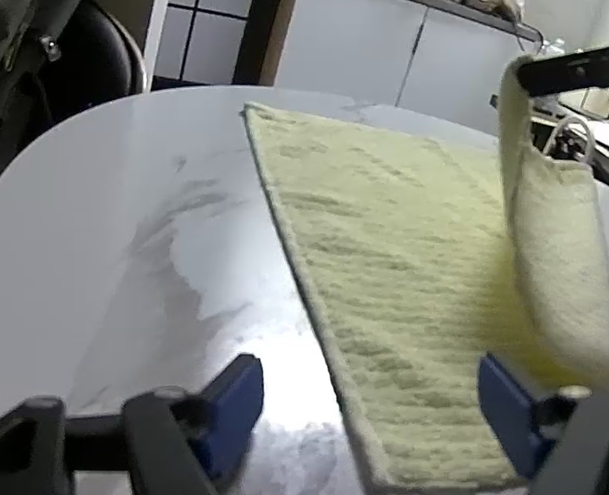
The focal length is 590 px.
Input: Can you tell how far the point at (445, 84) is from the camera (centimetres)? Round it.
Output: 211 cm
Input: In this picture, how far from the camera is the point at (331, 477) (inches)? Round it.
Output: 6 in
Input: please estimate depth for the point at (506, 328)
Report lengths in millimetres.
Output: 239 mm
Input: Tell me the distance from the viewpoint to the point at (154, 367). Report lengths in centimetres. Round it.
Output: 17 cm
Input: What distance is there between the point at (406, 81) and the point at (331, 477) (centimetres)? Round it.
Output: 209 cm
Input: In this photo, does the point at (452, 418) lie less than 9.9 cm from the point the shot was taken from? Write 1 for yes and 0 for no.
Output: 0
